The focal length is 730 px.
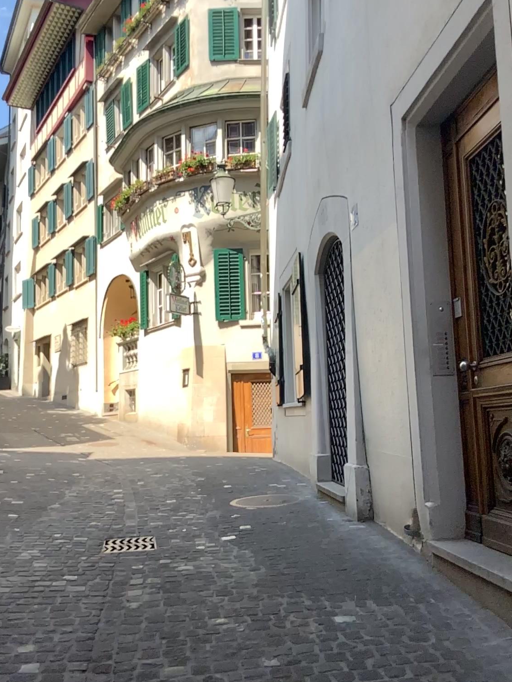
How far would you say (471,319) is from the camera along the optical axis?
4184 millimetres

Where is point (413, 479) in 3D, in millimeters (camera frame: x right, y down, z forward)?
(1001, 885, 4657)

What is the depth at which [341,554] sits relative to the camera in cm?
463

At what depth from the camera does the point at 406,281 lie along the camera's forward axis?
4630 mm

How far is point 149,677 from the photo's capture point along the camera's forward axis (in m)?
2.90

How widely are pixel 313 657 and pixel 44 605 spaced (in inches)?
59.9

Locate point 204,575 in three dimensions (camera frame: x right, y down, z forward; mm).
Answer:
(-306, 1400, 4323)

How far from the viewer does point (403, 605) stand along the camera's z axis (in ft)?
11.8

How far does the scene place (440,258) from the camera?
4591 millimetres

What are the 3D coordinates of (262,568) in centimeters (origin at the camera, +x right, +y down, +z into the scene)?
(4, 139, 442)

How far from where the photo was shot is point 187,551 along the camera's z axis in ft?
16.0

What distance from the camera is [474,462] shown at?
4.16 meters

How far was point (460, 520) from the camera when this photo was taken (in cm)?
441
